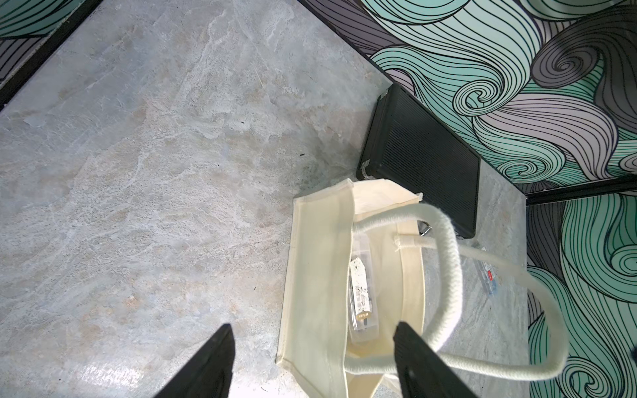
Relative to the gripper, where exactly is the bag @ [334, 368]: left/right, above/below, ahead/behind (cm)? Round it.
Answer:
right: 2 centimetres, down: 15 centimetres, forward: 6 centimetres
